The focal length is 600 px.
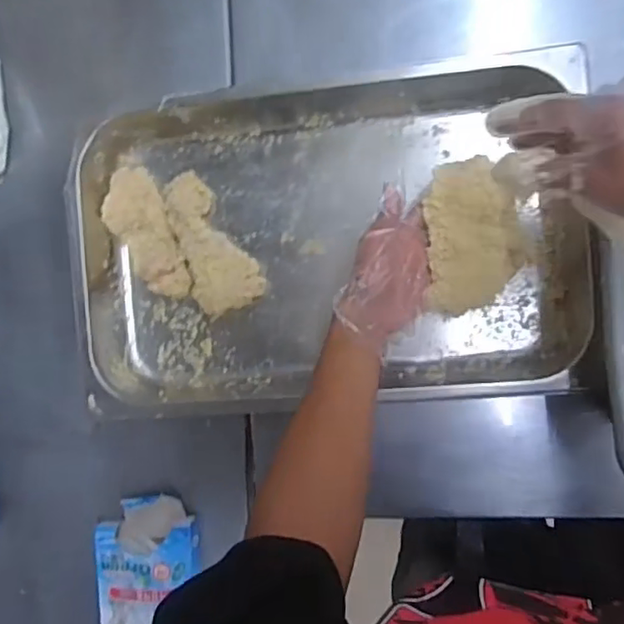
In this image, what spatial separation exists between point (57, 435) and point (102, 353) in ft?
0.465

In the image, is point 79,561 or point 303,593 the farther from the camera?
point 79,561

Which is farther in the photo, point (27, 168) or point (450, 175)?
point (27, 168)

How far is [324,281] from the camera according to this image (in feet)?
2.154

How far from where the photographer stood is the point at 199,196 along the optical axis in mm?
666

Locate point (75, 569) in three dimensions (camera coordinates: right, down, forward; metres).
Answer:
(-0.276, 0.301, 0.706)

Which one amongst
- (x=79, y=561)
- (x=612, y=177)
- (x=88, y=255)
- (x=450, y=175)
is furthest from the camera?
(x=79, y=561)

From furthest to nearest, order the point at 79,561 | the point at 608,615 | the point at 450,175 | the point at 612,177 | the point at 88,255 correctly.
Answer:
the point at 79,561 → the point at 88,255 → the point at 450,175 → the point at 608,615 → the point at 612,177

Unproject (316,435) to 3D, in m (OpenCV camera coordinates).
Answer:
(0.004, 0.099, 0.484)

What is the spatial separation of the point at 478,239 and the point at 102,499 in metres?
0.522

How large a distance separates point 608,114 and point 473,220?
21.6 centimetres

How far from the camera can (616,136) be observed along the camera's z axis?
35.8cm

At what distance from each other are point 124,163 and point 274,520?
436mm

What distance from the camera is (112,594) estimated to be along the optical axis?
26.28 inches

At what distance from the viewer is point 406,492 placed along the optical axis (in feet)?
2.399

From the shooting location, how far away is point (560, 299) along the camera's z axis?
0.607 m

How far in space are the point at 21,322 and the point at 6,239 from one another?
0.110 m

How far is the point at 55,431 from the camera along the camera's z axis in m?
0.718

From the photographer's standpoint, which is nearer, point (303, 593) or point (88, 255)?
point (303, 593)

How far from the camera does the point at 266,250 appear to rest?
666mm

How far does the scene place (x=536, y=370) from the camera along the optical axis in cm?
60.3

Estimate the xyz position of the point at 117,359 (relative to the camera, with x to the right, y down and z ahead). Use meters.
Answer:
(-0.214, 0.053, 0.663)

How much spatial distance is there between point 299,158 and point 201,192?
0.374 ft
